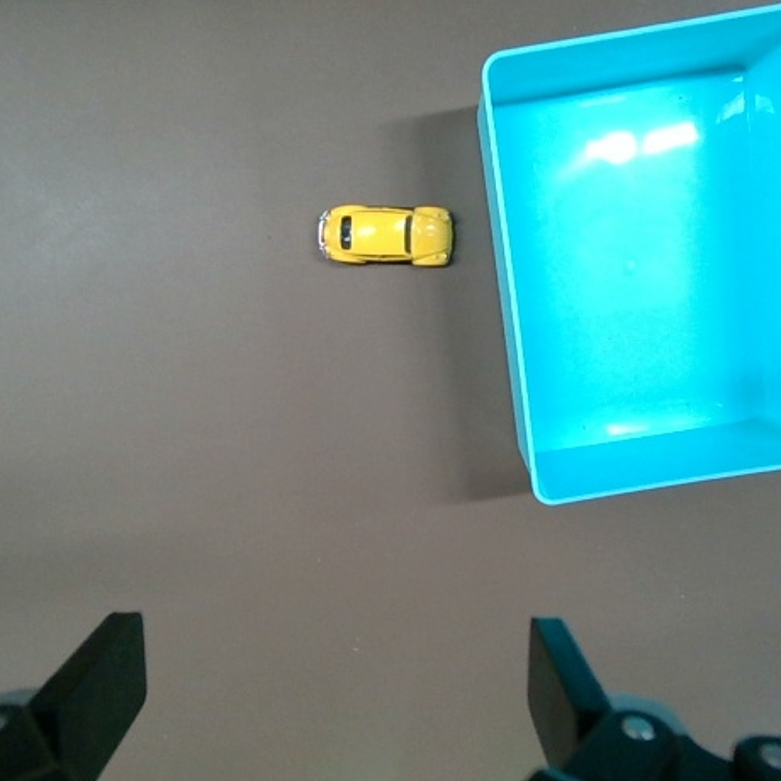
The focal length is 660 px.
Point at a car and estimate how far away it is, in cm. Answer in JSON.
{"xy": [386, 233], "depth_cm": 52.6}
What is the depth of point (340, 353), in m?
0.576
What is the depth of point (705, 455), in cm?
53.3
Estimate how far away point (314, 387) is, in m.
0.581
